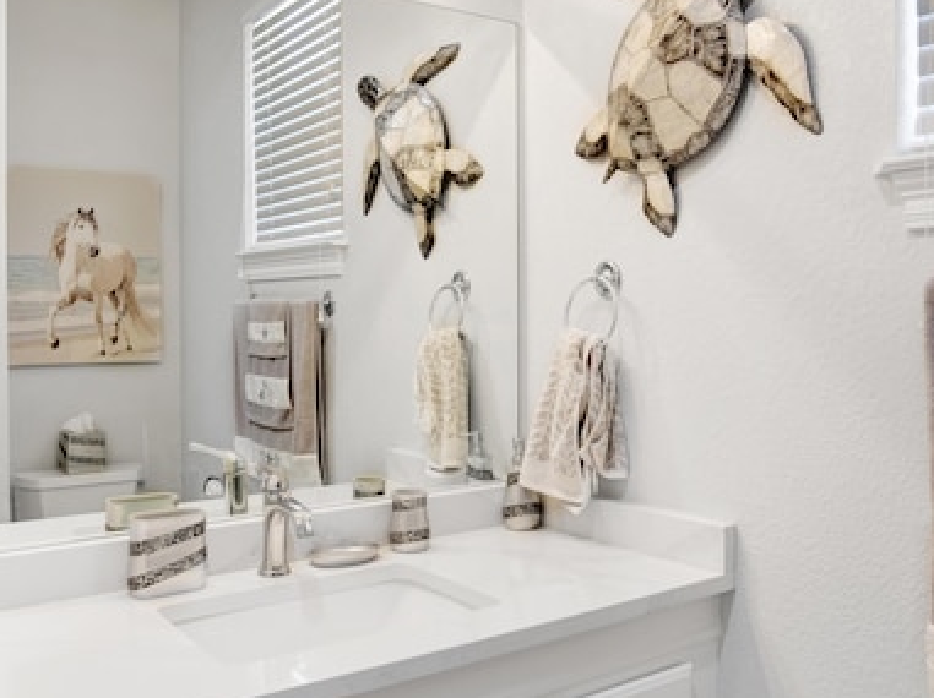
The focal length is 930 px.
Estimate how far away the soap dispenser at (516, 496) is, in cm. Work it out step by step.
Endpoints: (519, 440), (518, 531)
True size ≈ 19.0 cm
Size in the image = √((519 − 518)² + (531 − 440)²) = 91 px
Depth = focal length × true size ÷ size in the image = 930 × 19.0 ÷ 91 = 194.2 cm
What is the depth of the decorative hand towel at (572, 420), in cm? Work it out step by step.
Endpoints: (605, 336), (561, 504)
True size ≈ 32.8 cm
Size in the image = √((605 − 561)² + (504 − 336)²) = 174 px
Depth = focal length × true size ÷ size in the image = 930 × 32.8 ÷ 174 = 175.3 cm
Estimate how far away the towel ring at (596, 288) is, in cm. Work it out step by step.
Endpoints: (616, 263), (601, 337)
True size ≈ 14.7 cm
Size in the image = √((616 − 601)² + (337 − 263)²) = 76 px
Depth = focal length × true size ÷ size in the image = 930 × 14.7 ÷ 76 = 179.9 cm
